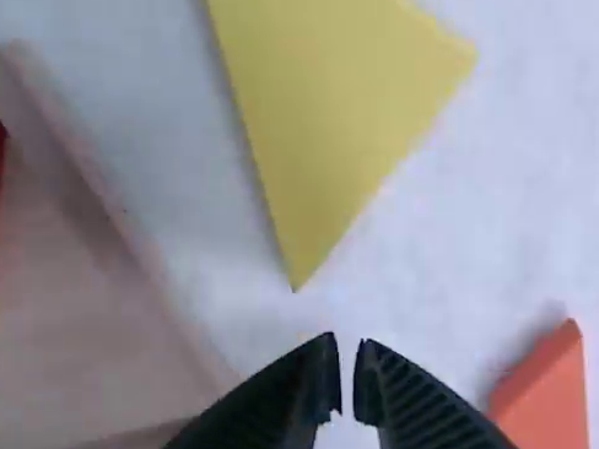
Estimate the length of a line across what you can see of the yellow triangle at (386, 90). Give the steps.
Actual span: about 5.5 cm
Edges: (246, 134), (475, 63)
Span in pixels = sqrt((475 - 246)^2 + (134 - 63)^2) = 240 px
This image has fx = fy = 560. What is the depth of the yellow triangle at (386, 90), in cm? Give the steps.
Depth = focal length * actual span / span in pixels = 560 * 5.5 / 240 = 12.8 cm
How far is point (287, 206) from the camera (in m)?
0.14
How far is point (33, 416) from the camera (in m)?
0.18
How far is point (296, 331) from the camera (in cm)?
16.5
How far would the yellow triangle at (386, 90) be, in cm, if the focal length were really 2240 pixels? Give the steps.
Depth = focal length * actual span / span in pixels = 2240 * 5.5 / 240 = 51.3 cm
